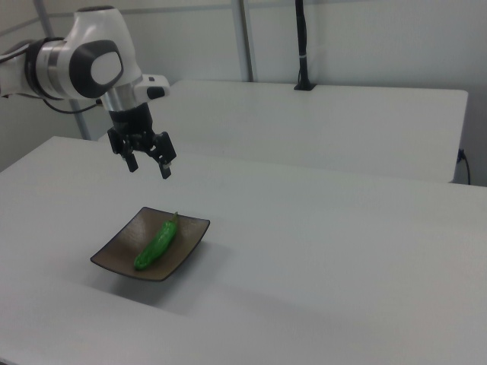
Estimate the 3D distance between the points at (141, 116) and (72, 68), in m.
0.186
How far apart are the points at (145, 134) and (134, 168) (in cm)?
12.7
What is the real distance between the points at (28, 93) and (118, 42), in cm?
17.4
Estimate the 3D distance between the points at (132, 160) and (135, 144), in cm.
6.9
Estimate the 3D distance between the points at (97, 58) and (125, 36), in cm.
9.9
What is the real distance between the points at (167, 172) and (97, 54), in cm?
28.9
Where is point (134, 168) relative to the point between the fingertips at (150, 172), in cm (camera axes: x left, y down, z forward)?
3.9, -1.0, 1.8
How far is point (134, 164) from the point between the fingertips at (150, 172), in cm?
4.5
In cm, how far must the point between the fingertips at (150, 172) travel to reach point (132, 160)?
5.0
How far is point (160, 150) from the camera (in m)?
0.912
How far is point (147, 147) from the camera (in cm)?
92.6
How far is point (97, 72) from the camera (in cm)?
74.6
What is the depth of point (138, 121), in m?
0.887
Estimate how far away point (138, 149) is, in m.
0.946
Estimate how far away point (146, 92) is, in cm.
86.4
